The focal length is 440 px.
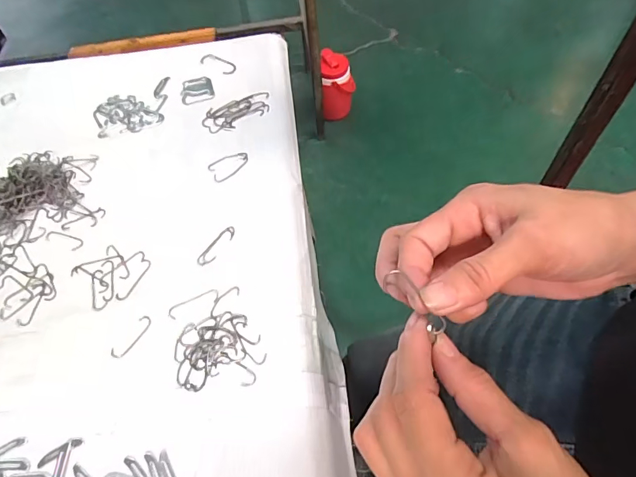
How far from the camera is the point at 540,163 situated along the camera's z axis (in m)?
1.552

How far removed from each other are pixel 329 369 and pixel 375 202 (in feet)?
3.409

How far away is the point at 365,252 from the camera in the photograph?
123.4cm

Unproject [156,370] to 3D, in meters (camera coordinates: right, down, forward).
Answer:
(-0.126, 0.103, 0.339)

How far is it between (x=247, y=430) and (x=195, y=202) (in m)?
0.216

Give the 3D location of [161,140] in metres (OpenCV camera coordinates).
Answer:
(-0.167, -0.104, 0.466)

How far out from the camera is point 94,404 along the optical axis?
0.328 meters

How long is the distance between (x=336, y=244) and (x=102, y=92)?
2.670 ft

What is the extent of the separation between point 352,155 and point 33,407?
49.70 inches

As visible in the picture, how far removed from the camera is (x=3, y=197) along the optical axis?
16.00 inches

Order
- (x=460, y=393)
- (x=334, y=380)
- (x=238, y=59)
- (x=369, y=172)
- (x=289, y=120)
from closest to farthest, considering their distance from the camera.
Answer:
(x=460, y=393) → (x=334, y=380) → (x=289, y=120) → (x=238, y=59) → (x=369, y=172)

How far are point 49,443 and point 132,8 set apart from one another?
173.2cm

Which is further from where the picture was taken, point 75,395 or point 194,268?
point 194,268

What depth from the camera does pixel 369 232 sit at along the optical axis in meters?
1.295

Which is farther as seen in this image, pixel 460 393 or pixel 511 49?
pixel 511 49

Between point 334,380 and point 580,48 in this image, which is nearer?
point 334,380

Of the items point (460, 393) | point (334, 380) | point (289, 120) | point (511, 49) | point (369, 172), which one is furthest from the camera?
point (511, 49)

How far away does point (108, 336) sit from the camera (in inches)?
13.89

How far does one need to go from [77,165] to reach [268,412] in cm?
32.0

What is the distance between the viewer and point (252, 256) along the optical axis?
1.273 feet

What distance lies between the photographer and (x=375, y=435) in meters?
0.196

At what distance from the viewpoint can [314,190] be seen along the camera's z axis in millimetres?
1346

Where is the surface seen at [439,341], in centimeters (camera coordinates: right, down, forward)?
(5.8, 4.9, 20.9)
